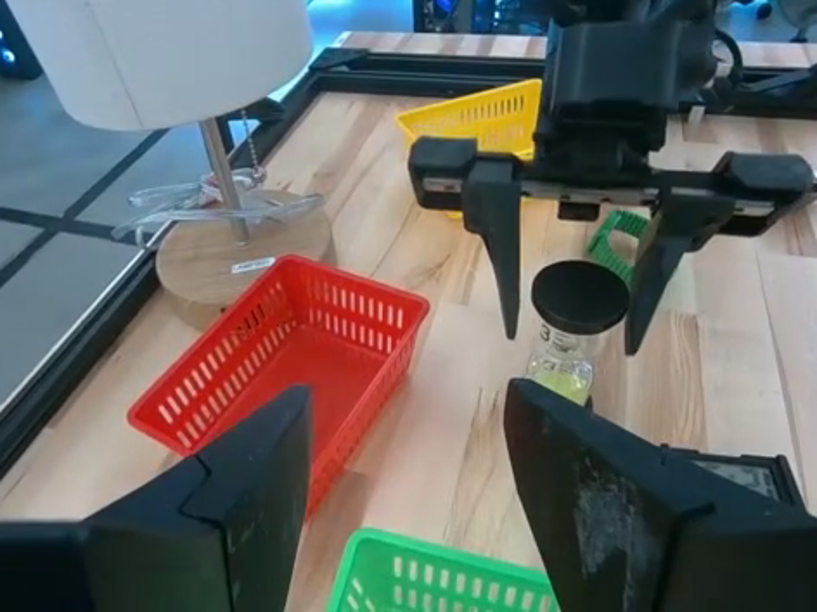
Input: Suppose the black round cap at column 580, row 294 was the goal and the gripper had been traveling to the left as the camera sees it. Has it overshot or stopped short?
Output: overshot
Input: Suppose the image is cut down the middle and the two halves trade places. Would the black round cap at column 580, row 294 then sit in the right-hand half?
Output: no
